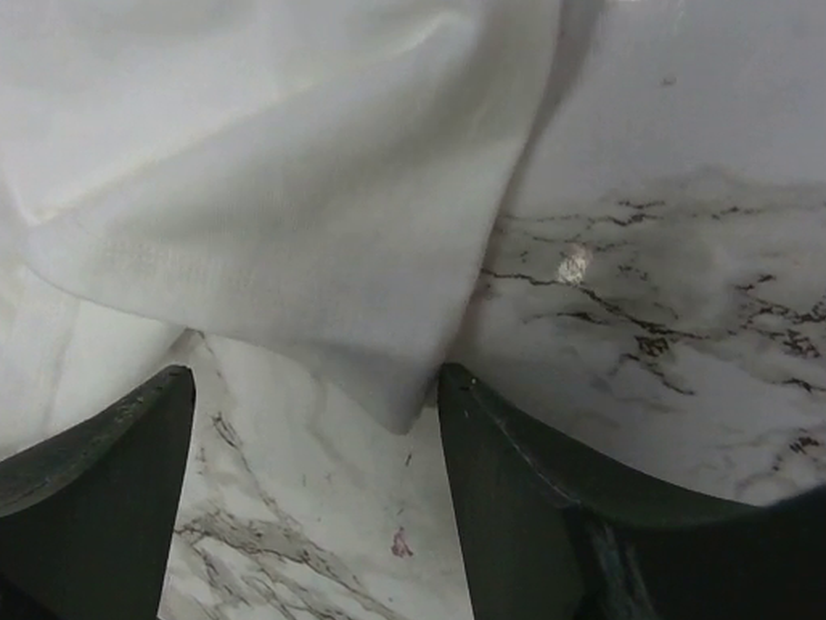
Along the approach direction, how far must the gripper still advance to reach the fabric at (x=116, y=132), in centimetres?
6.4 cm in the pointing direction.
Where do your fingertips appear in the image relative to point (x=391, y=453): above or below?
The fingertips appear above point (x=391, y=453) in the image.
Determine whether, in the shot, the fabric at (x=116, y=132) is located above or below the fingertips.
The fabric at (x=116, y=132) appears above the fingertips in the shot.
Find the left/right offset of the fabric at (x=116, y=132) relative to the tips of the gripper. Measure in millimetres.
Estimate: 55 mm left.
